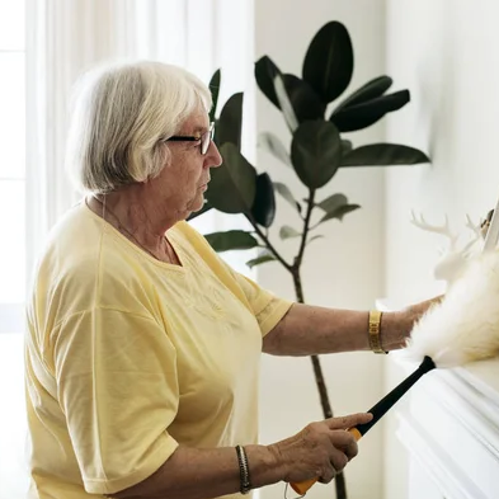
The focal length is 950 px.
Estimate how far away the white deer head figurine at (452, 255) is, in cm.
168.2
